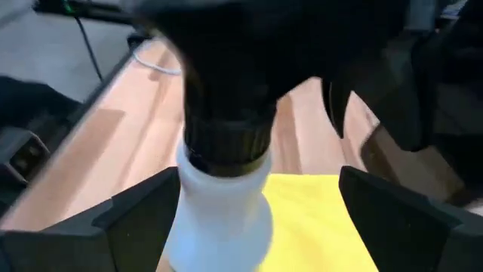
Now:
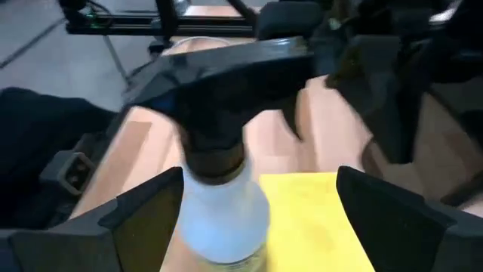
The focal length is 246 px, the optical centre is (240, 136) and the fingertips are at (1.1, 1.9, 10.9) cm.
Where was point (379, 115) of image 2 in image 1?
[397, 96]
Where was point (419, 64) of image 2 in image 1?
[441, 47]
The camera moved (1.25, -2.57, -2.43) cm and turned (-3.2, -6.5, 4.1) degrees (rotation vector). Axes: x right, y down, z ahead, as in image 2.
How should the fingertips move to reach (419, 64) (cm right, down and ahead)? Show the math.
In image 1: (441, 47)
Lens distortion: small
Without the rotation = (441, 47) rotated by (3.2, 6.5, -4.1) degrees = (490, 3)
Disparity in x = 490 − 419 = 71 px
Pixels from centre = 490 − 240 = 250 px
Depth = (focal length × move right − pixels from centre × move ahead) ÷ disparity = (246 × 1.25 − 250 × (-2.43)) ÷ 71 = (307.5 − (-607.5)) ÷ 71 = 915 ÷ 71 = 12.9 cm
Right of the camera = (x − centre x) × depth ÷ focal length = (419 − 240) × 12.9 ÷ 246 = 9.4 cm
Down from the camera = (y − centre y) × depth ÷ focal length = (64 − 136) × 12.9 ÷ 246 = -3.8 cm
From the fingertips = (right, down, depth) − fingertips = (9.4, -3.8, 12.9) − (1.1, 1.9, 10.9) = (8.3, -5.7, 2.0) cm
If I closed now, would that point be between the fingertips? no
